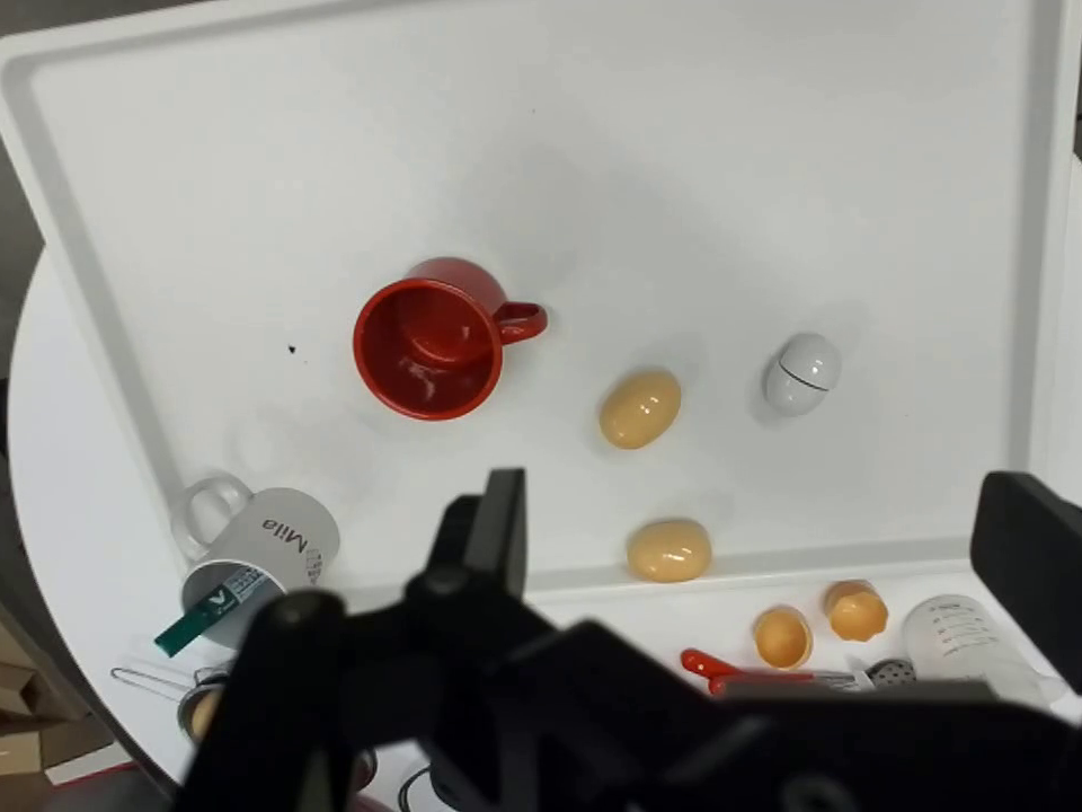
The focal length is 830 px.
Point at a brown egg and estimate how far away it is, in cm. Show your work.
Position in the image: (638, 409)
Endpoints: (608, 440), (673, 375)
Apparent size = √((673 − 608)² + (440 − 375)²) = 92 px
Actual size ≈ 6.3 cm
Distance = focal length × actual size ÷ apparent size = 830 × 6.3 ÷ 92 = 56.8 cm
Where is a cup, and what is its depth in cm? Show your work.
Position in the image: (277, 539)
Endpoints: (181, 590), (305, 494)
Apparent size = √((305 − 181)² + (590 − 494)²) = 157 px
Actual size ≈ 10.9 cm
Distance = focal length × actual size ÷ apparent size = 830 × 10.9 ÷ 157 = 57.6 cm
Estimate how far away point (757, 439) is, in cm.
60.8
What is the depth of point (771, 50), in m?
0.500
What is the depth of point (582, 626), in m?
0.100
